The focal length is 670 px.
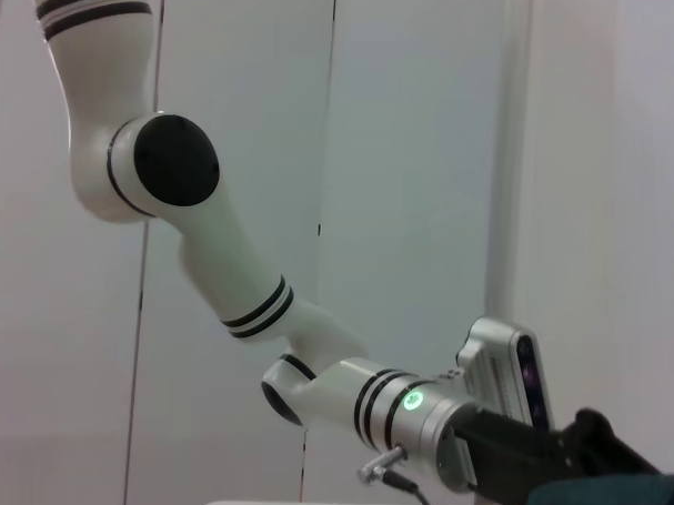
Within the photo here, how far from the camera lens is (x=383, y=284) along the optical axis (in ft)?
4.81

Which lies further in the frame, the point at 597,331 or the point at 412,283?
the point at 412,283

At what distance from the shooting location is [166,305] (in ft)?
5.03

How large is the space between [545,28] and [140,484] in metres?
1.28

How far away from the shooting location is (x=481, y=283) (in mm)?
1441

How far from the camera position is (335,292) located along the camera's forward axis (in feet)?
4.84

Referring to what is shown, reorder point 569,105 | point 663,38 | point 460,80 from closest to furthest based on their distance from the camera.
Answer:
point 663,38 → point 569,105 → point 460,80

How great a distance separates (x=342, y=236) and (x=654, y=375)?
76.3 cm

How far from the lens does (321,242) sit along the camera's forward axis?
58.71 inches

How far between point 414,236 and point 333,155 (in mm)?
255

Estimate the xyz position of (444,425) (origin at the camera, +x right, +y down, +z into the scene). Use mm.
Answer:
(62, 99, 385)

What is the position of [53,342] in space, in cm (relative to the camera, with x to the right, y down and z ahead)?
(-63.2, 20.1, 151.8)

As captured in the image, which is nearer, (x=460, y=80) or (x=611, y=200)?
(x=611, y=200)

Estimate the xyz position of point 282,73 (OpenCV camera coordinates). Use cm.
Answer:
(-12.3, -40.4, 152.5)

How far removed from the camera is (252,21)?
1524mm

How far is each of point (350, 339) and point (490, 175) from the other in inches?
39.38

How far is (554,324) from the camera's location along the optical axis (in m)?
1.15

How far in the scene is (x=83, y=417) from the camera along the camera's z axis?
1.52 meters

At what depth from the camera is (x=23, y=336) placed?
151.3 centimetres

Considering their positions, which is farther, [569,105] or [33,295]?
[33,295]

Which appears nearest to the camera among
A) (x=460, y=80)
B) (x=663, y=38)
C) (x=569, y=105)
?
(x=663, y=38)

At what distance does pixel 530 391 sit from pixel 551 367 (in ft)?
2.52

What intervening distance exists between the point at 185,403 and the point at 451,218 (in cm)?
72.9
